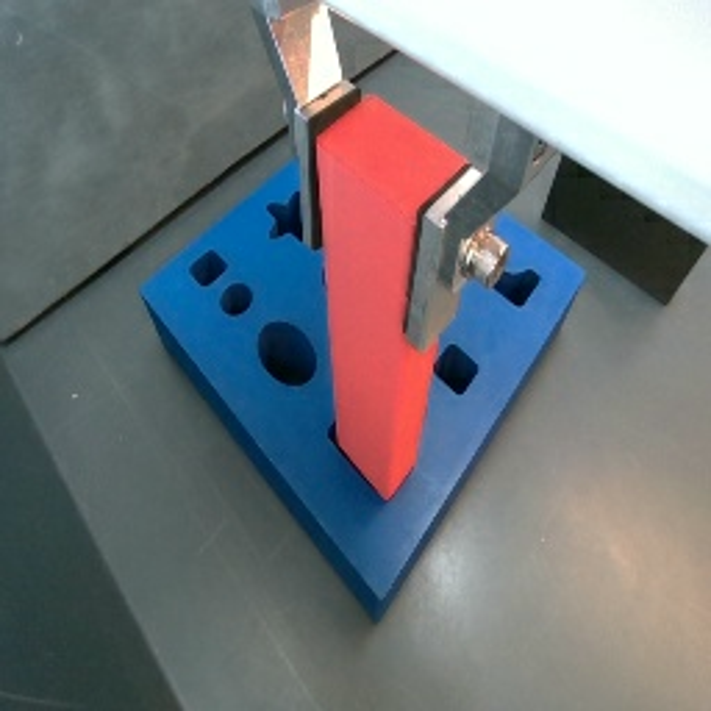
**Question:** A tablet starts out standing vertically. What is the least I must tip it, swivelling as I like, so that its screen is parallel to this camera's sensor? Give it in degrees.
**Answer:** 55 degrees

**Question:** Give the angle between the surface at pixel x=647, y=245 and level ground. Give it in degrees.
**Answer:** 90 degrees

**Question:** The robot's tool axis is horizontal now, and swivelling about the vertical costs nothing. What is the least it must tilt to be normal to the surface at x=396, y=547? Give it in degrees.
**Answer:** 89 degrees

